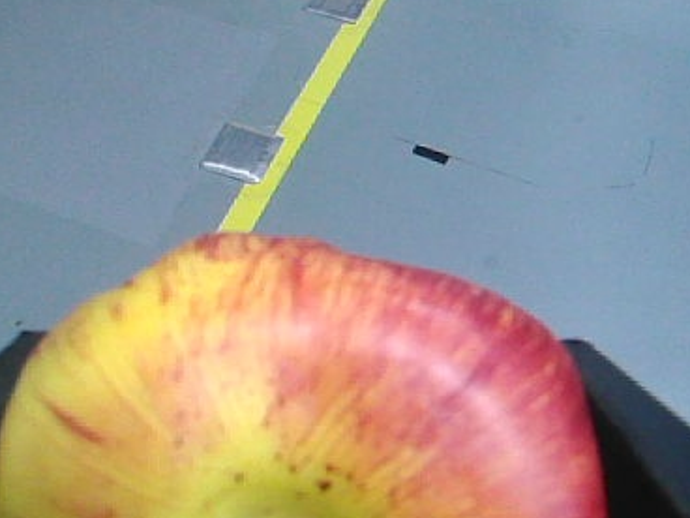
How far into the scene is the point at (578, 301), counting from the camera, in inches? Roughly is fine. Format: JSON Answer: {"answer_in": 57}
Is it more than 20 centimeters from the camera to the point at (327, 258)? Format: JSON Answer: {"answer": false}
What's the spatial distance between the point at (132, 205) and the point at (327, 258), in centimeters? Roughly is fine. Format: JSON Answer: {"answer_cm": 151}
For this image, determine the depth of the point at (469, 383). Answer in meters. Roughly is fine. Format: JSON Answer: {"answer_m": 0.10}
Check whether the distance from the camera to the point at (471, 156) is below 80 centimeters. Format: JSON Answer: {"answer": false}
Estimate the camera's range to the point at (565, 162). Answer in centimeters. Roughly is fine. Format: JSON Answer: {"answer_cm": 160}
